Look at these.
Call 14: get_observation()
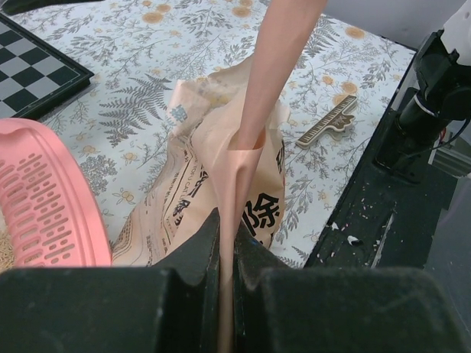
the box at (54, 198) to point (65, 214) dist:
0.023 meters
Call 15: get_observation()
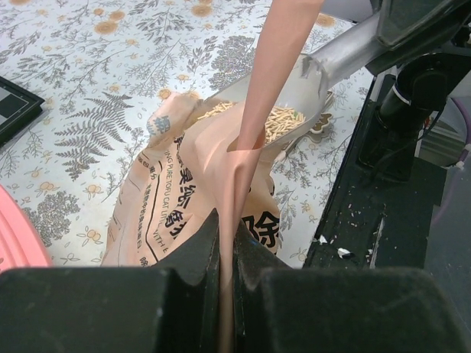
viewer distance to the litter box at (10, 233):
0.246 meters
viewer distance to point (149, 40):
0.527 meters
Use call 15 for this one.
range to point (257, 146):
0.097 meters
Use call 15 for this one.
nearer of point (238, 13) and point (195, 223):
point (195, 223)
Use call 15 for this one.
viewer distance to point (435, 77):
0.330 meters
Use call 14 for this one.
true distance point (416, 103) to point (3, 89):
0.594 meters
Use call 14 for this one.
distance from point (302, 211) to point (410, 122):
0.219 meters
